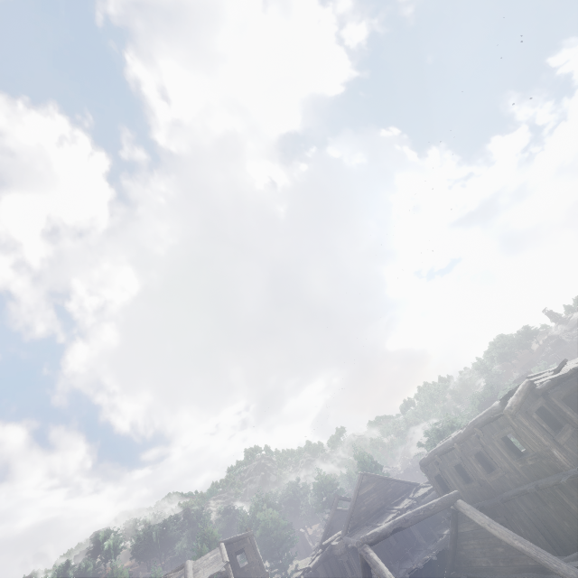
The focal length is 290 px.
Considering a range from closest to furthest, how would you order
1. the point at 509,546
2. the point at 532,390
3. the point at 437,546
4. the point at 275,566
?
the point at 509,546 < the point at 532,390 < the point at 437,546 < the point at 275,566

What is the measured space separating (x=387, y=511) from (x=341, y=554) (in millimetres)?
5074

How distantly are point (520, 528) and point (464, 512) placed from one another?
3.25 metres

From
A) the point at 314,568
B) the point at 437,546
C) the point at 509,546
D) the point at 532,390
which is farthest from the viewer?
the point at 314,568

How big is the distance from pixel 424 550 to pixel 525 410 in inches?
636

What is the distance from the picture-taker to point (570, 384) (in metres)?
13.4

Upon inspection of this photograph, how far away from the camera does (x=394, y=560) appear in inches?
867

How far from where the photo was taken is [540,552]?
9727mm

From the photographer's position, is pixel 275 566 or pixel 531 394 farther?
pixel 275 566

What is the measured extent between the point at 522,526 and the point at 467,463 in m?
2.90

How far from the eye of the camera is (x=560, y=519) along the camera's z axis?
11.6 m

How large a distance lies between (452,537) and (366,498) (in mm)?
13199

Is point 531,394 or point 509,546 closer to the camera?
point 509,546

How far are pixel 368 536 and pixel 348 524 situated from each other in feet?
46.2

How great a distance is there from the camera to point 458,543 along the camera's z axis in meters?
13.6

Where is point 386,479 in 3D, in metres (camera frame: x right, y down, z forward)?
(8.93, 17.33, 26.34)

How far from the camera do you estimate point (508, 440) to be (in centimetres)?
1310

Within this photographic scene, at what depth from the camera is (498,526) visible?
1123 centimetres

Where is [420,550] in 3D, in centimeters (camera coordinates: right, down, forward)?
(983, 1955, 2161)

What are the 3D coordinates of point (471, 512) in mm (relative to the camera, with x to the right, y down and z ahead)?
(7821, 9559, 12359)

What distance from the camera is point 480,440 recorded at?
14.2 meters

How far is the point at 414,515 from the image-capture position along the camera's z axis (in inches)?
507

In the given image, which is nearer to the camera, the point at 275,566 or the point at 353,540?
the point at 353,540
